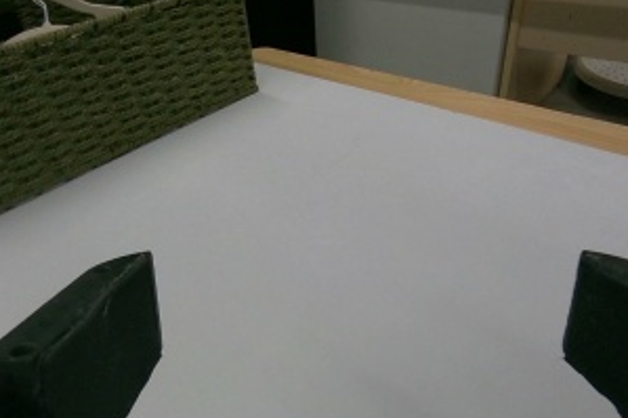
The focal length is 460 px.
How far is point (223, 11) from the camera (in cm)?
46.8
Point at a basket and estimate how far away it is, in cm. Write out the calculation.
Position in the image: (1, 120)
Edge pixels: (33, 40), (79, 172)
Size in the image = sqrt((79 - 33)^2 + (172 - 40)^2) = 140 px
Actual size: about 11.4 cm
Distance from the camera = focal length * actual size / size in the image = 460 * 11.4 / 140 = 37.5 cm
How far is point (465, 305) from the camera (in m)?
0.267
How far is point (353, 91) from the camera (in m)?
0.515
